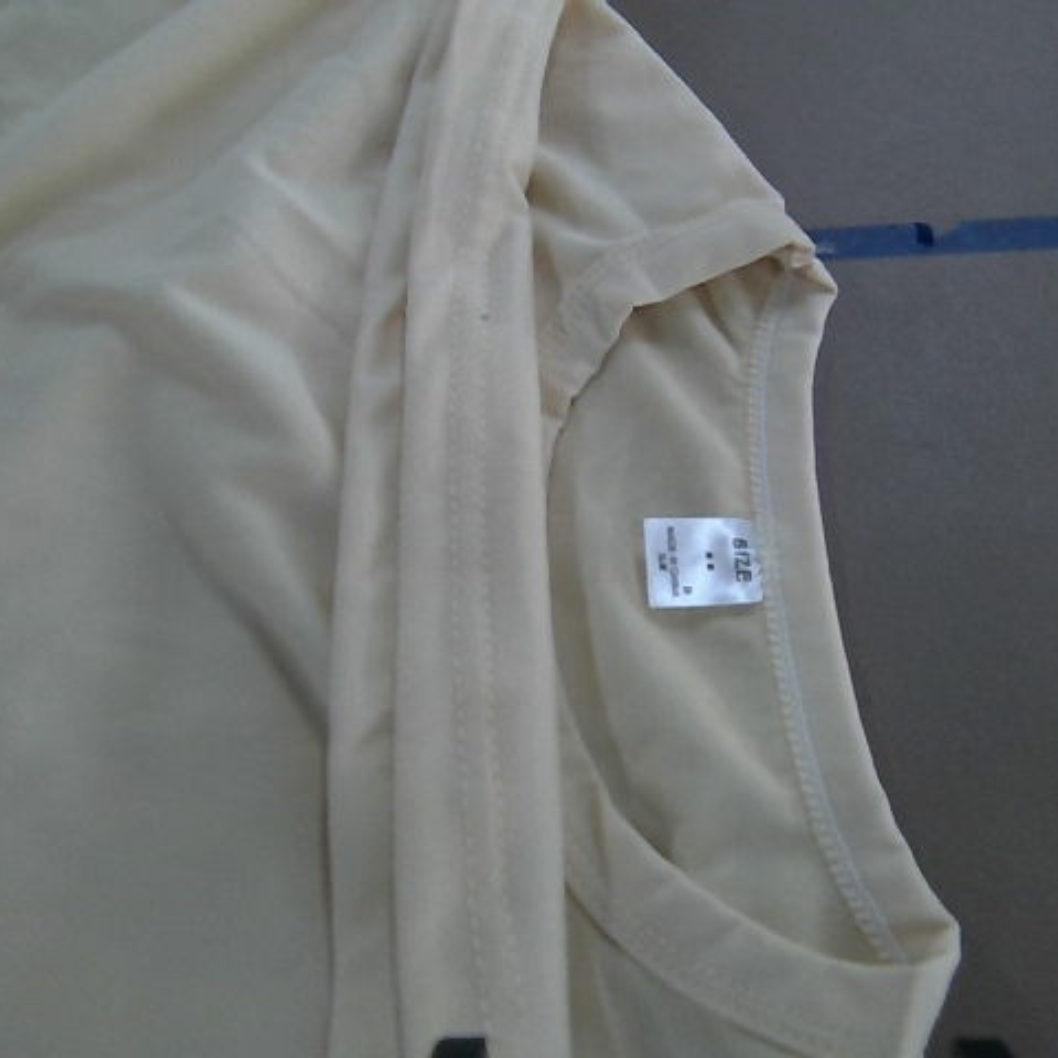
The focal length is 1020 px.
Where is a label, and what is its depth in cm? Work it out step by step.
Pixel: (702, 560)
Opposite edges: (646, 563), (757, 563)
Size in pixels = 757 - 646 = 111 px
Real size ≈ 2.4 cm
Depth = focal length × real size / size in pixels = 1020 × 2.4 / 111 = 22.1 cm
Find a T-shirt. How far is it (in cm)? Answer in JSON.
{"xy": [389, 704], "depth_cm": 21.3}
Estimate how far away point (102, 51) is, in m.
0.283
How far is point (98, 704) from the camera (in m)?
0.211
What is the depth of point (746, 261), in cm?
24.9
